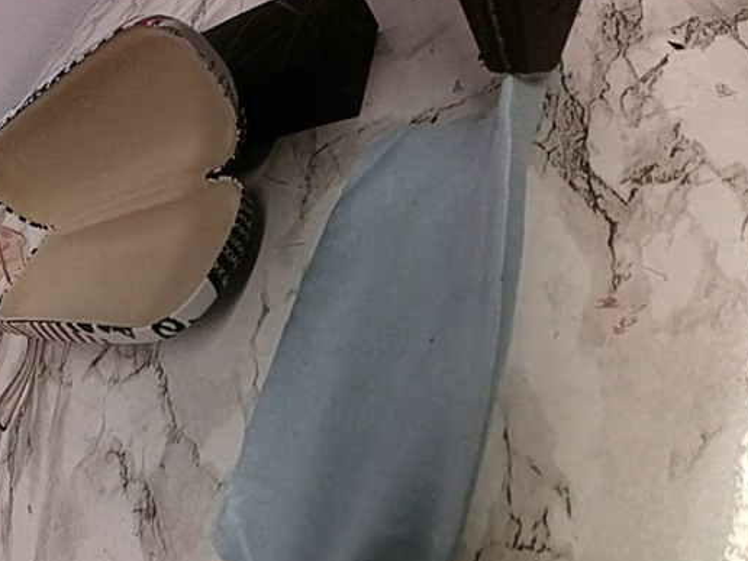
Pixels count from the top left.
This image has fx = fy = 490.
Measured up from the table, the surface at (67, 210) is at 2.2 centimeters.
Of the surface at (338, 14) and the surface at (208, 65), the surface at (208, 65) is higher.
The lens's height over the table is 10.6 centimeters.
